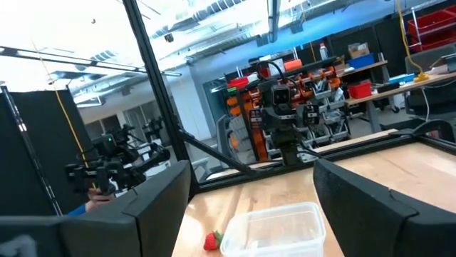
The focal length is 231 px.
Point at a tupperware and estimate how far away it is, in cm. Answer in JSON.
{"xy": [274, 228], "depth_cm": 46.4}
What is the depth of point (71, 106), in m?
2.370
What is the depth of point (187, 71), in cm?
483.2
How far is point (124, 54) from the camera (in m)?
4.111
